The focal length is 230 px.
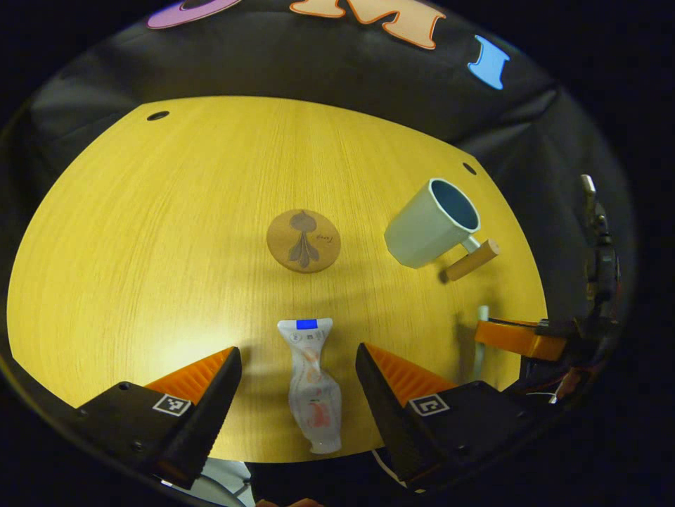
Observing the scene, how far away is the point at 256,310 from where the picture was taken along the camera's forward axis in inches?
7.24

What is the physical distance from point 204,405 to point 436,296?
27.0 cm

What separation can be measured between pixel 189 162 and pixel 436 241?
322 mm

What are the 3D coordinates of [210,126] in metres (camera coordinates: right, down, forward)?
(-0.203, -0.251, 0.280)

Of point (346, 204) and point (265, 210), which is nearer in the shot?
point (265, 210)

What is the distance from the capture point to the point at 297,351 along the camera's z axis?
0.163 m

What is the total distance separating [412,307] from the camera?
0.243 meters

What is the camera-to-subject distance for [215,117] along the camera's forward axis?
0.974ft

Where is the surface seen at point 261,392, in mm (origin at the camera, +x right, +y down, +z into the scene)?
(-60, 135, 149)

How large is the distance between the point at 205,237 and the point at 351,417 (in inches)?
9.85

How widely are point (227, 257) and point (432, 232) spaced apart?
20.3 cm

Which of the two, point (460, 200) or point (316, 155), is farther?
point (316, 155)

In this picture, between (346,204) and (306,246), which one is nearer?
(306,246)

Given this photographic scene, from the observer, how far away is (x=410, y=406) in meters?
0.069

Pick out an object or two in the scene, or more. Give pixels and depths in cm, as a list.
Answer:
- desktop (167, 232): 18.3 cm
- toothpaste (311, 380): 15.0 cm
- coaster (303, 240): 23.2 cm
- cup (431, 223): 20.5 cm
- tan wooden handle (470, 260): 22.2 cm

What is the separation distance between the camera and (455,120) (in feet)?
1.691

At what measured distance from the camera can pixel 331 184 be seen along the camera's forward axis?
29.1cm

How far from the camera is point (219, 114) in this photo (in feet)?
0.998
